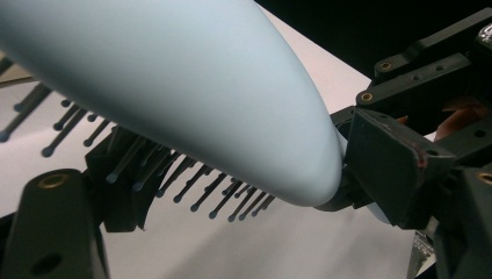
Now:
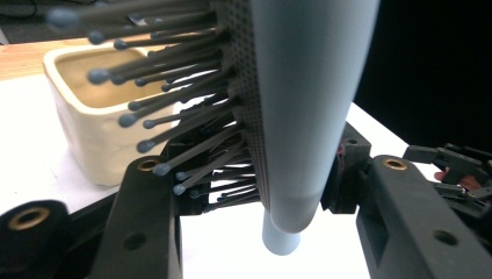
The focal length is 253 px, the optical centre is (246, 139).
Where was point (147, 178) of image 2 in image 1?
on the gripper
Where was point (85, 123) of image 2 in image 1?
out of view
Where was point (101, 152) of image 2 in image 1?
out of view
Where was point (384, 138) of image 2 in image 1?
[350, 78]
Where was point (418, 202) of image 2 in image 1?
moved
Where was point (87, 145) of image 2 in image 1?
out of view
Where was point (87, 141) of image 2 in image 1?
out of view
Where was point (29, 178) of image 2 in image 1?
out of view
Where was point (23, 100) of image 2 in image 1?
out of view
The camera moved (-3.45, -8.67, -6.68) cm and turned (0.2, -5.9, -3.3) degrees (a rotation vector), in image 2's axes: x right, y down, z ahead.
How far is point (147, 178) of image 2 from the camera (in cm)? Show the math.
Match in image 1: it moves with the camera, so can't triangulate
Estimated depth ≈ 7.4 cm
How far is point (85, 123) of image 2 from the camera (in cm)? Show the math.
Match in image 1: out of view, so can't triangulate
Estimated depth ≈ 17.7 cm
